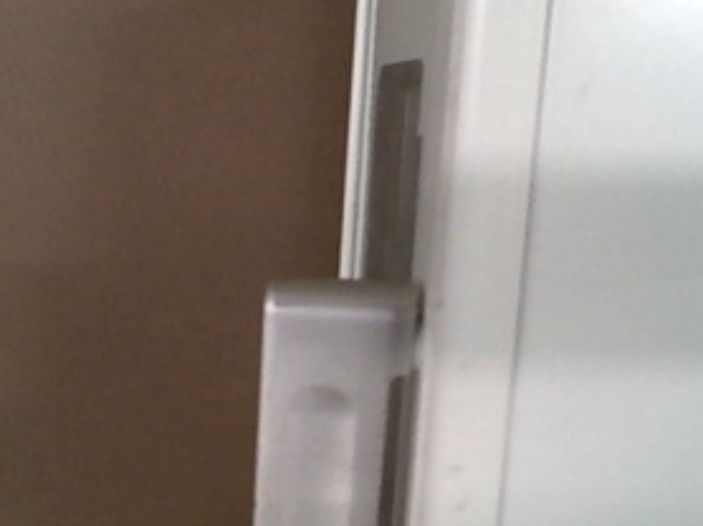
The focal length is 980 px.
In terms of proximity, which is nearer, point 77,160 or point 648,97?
point 648,97

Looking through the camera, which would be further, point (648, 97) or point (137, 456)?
point (137, 456)

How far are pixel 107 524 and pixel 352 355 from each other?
23.1cm

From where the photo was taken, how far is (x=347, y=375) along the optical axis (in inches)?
6.72

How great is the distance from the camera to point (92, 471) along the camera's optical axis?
1.183 ft

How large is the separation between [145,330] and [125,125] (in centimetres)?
7.4

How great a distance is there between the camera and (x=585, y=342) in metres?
0.15

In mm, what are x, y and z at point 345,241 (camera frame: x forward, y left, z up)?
(342, 2, 7)

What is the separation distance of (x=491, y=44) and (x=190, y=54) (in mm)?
210

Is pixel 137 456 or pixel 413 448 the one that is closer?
pixel 413 448

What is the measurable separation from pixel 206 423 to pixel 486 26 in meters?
0.25

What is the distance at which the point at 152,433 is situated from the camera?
361 mm

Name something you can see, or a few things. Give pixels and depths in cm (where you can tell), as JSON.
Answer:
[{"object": "handle", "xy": [335, 408], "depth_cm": 17.2}, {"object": "door", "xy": [390, 152]}]

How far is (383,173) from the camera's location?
0.25 m

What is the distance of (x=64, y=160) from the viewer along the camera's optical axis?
34.0 centimetres

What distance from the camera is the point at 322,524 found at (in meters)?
0.18

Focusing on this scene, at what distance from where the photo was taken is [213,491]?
36.7 centimetres

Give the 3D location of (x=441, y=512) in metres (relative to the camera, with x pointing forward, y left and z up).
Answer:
(0.158, -0.015, -0.041)
